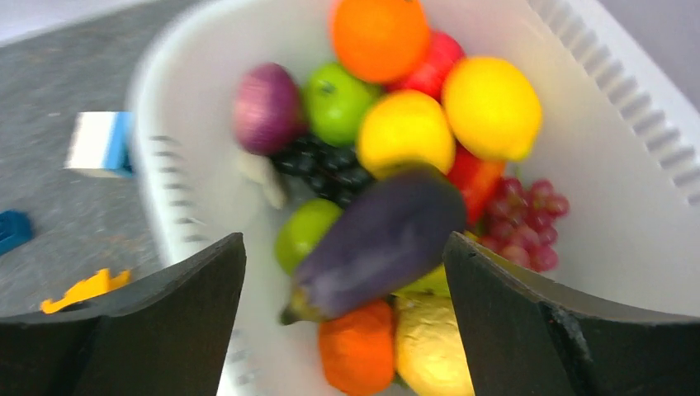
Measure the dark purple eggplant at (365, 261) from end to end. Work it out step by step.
True size ≈ 12.8 cm
Endpoints: (309, 319), (447, 180)
Apparent size = √((447 - 309)² + (319 - 180)²) = 196 px
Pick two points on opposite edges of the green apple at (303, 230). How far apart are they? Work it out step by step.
True size ≈ 6.2 cm
Endpoints: (278, 260), (328, 201)
Apparent size = √((328 - 278)² + (260 - 201)²) = 77 px
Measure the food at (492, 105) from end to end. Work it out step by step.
True size ≈ 7.2 cm
Endpoints: (492, 58), (492, 159)
Apparent size = 159 - 58 = 101 px
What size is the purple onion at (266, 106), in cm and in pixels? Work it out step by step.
True size ≈ 6.7 cm
Endpoints: (261, 64), (273, 153)
Apparent size = √((273 - 261)² + (153 - 64)²) = 90 px
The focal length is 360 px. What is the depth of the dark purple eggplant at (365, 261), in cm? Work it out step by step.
Depth = focal length × true size / apparent size = 360 × 12.8 / 196 = 23.5 cm
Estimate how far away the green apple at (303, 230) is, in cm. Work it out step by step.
Depth = focal length × true size / apparent size = 360 × 6.2 / 77 = 29.0 cm
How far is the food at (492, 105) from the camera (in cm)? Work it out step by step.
Depth = focal length × true size / apparent size = 360 × 7.2 / 101 = 25.7 cm
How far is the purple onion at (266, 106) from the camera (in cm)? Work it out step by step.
Depth = focal length × true size / apparent size = 360 × 6.7 / 90 = 26.8 cm
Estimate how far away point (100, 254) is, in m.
0.367
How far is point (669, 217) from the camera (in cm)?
20.5
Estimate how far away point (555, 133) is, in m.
0.259
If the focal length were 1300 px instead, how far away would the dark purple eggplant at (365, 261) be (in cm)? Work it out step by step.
Depth = focal length × true size / apparent size = 1300 × 12.8 / 196 = 84.9 cm
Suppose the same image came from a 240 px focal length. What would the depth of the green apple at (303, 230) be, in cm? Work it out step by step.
Depth = focal length × true size / apparent size = 240 × 6.2 / 77 = 19.3 cm
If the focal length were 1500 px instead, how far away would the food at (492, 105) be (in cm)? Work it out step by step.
Depth = focal length × true size / apparent size = 1500 × 7.2 / 101 = 106.9 cm
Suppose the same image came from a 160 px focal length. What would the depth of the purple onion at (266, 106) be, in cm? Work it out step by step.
Depth = focal length × true size / apparent size = 160 × 6.7 / 90 = 11.9 cm
